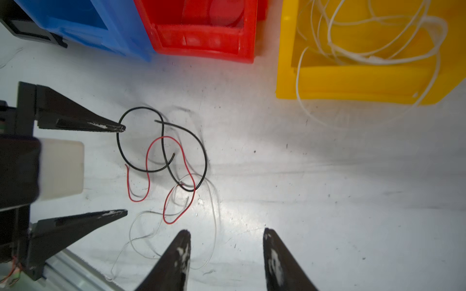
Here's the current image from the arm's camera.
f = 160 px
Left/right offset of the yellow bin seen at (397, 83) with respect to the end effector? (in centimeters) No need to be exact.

Right 13 cm

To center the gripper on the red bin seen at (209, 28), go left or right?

Left

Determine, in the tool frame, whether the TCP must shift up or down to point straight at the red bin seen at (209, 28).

Up

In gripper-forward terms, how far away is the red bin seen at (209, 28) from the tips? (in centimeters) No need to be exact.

13 cm

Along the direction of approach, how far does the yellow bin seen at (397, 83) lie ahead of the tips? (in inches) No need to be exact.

3 in

